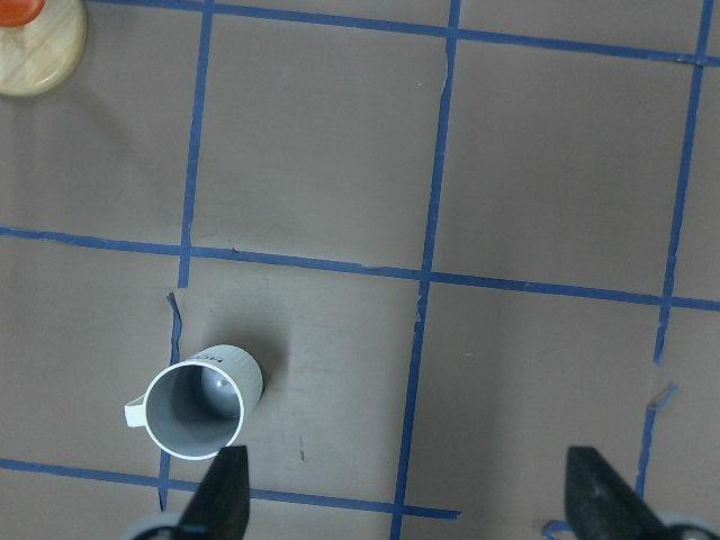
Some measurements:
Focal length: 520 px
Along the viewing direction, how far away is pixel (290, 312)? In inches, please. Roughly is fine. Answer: Maybe 21 in.
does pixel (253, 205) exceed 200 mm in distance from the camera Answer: yes
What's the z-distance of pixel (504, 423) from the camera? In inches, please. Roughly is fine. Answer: Approximately 21 in.
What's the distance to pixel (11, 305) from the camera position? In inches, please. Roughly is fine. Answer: I'd estimate 21 in.
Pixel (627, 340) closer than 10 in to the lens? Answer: no
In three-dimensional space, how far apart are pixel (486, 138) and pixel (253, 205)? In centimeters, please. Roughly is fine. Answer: Looks like 24 cm.
